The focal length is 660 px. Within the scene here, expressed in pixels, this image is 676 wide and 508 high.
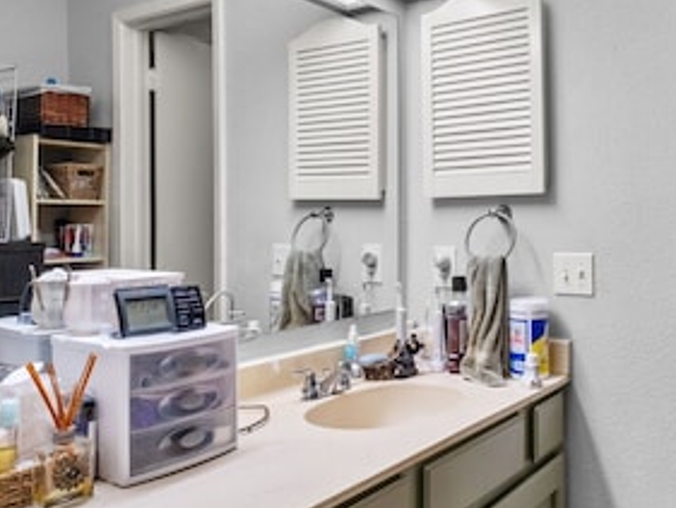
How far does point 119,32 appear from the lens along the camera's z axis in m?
1.51

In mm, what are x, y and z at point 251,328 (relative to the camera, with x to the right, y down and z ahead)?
(-197, 184, 1788)

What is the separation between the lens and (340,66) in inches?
78.6

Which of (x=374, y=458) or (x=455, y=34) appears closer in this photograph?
(x=374, y=458)

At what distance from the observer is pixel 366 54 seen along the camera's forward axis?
6.69ft

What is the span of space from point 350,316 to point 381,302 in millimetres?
126

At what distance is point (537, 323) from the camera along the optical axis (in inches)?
69.0

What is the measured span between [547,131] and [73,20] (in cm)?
115

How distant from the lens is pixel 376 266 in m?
2.10

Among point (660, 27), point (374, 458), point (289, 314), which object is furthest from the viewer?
point (289, 314)

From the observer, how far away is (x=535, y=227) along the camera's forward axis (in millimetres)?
1828

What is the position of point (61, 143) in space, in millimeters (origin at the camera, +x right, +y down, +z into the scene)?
(-512, -221, 1436)

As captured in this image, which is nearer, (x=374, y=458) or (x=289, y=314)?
(x=374, y=458)

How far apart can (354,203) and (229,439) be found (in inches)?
35.1

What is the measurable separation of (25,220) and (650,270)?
140 cm

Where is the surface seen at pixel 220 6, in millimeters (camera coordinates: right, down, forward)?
(-270, -613, 1701)

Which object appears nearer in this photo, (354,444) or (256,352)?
(354,444)

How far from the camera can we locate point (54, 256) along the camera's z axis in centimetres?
144

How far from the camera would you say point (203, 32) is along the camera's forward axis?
1686 mm

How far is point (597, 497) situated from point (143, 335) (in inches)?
49.9

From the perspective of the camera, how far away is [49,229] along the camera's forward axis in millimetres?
1431

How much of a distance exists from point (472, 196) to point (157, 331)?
1.01 m

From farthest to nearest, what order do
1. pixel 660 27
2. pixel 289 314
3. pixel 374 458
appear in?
1. pixel 289 314
2. pixel 660 27
3. pixel 374 458
